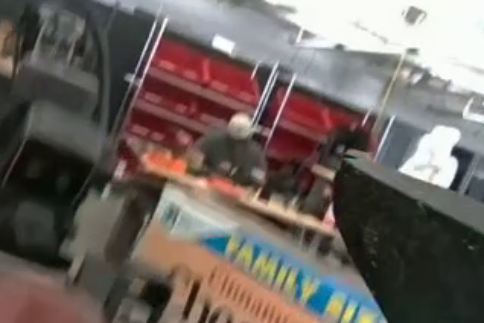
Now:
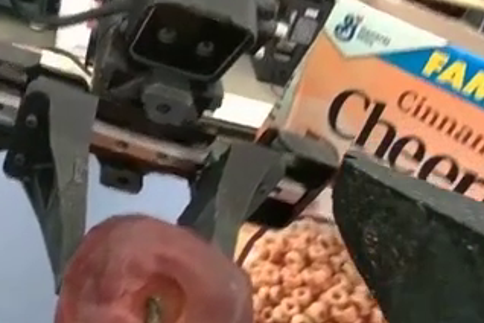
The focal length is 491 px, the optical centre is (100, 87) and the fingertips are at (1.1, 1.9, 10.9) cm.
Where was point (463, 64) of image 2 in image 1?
[251, 245]
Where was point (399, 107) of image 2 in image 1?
[211, 282]
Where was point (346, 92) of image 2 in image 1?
[172, 269]
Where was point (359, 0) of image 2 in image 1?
[179, 192]
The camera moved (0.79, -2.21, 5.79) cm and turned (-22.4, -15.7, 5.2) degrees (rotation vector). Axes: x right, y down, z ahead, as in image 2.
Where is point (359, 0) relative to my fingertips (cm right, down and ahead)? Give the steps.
In image 1: (179, 192)
Lens distortion: small, but there's too little parallax to triangulate reliably
Depth by eye ~ 30.0 cm
Right of the camera ~ 16.0 cm
Down from the camera ~ -5.4 cm
From the fingertips = (right, down, depth) - fingertips = (16.0, -5.4, 30.0) - (1.1, 1.9, 10.9) = (14.9, -7.3, 19.1) cm
If I closed now, would that point be between the fingertips? no
